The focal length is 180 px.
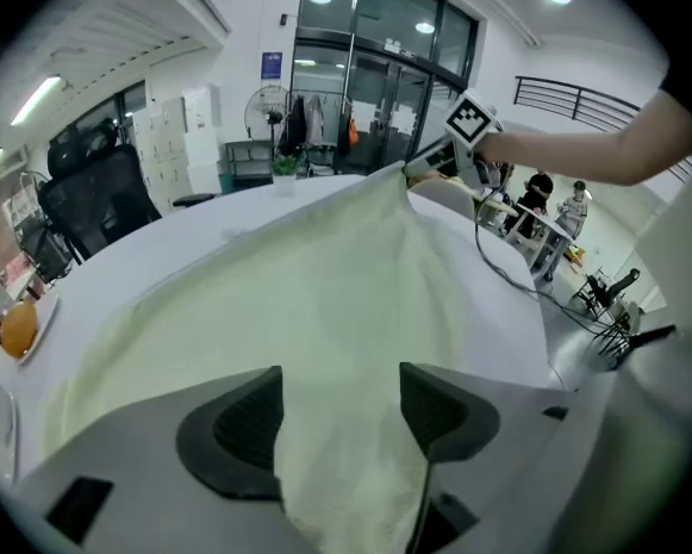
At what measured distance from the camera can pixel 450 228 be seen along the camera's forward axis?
0.379 meters

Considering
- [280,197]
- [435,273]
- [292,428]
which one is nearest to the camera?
[292,428]

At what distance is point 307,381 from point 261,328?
0.065m

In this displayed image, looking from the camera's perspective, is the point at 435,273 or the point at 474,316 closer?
the point at 474,316

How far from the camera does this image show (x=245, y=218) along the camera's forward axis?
0.957 feet

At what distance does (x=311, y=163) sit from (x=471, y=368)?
137.47 inches

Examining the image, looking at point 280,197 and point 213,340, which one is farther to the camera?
point 280,197

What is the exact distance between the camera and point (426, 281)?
22.5cm

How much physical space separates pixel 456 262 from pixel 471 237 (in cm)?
15.8

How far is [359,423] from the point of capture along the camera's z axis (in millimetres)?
107

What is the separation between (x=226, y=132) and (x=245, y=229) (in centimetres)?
322.1

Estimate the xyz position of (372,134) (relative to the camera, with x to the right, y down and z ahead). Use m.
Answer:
(0.508, -2.681, 2.846)

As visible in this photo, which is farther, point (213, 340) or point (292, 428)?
point (213, 340)

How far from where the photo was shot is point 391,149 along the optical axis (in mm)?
3119

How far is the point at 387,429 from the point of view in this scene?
0.106m

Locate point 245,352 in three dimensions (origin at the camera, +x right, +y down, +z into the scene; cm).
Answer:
(-8.5, 6.4, 13.3)

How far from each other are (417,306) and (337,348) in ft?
0.335

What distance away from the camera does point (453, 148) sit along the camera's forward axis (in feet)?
0.808

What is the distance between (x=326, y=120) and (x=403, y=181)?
331.5cm

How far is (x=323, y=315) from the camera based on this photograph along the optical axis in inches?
6.72

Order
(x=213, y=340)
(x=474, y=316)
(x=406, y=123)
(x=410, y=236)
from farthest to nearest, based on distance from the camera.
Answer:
(x=406, y=123) > (x=410, y=236) > (x=474, y=316) > (x=213, y=340)

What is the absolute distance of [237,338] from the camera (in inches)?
5.48

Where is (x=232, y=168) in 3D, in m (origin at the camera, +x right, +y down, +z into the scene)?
(-1.833, -1.794, 2.379)
